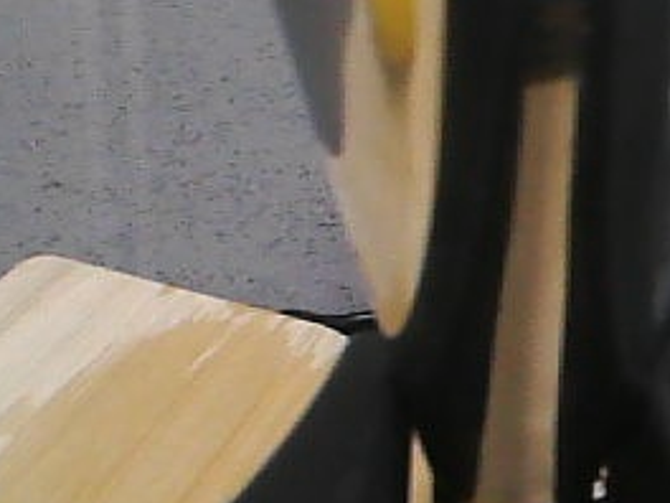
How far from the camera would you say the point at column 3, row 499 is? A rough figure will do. 13 inches
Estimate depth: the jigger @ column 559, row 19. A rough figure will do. 3 inches
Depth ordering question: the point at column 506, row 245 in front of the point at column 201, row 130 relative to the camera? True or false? true
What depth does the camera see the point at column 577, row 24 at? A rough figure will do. 3 inches
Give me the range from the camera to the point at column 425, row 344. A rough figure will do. 4 inches
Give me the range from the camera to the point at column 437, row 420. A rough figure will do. 4 inches
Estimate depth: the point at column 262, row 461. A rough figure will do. 4 inches
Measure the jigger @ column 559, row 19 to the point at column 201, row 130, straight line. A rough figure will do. 18 inches
